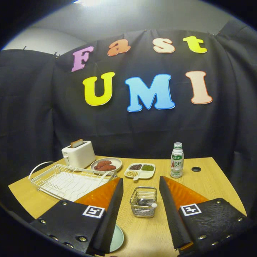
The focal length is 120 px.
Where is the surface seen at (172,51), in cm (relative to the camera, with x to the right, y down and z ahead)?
(31.3, -69.6, 66.5)

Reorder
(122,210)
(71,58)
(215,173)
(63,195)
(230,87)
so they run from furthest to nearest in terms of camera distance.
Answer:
(71,58)
(230,87)
(215,173)
(63,195)
(122,210)

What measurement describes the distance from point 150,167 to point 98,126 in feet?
1.835

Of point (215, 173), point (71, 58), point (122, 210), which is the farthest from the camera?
point (71, 58)

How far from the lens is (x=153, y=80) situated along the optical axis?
2.472 feet

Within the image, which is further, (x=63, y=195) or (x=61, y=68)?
(x=61, y=68)

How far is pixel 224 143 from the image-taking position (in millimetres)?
641

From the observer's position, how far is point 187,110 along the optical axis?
72.4cm

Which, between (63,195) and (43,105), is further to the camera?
(43,105)

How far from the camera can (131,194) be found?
0.405 m

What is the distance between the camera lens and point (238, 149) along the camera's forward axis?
1.775 feet

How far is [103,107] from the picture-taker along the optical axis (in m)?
0.889

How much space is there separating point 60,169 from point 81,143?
0.256 metres

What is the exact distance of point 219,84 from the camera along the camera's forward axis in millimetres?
601

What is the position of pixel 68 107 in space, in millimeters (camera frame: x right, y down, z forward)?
(-566, -228, 971)

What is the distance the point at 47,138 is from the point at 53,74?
76.1cm

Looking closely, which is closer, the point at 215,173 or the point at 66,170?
the point at 215,173

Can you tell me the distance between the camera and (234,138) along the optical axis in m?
0.595

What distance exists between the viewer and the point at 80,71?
0.889 metres

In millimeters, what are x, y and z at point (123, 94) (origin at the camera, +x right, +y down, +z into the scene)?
(-42, -285, 831)

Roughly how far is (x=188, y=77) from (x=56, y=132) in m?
1.299

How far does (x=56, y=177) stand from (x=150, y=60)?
109.1 cm

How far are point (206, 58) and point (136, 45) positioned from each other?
58.0 cm
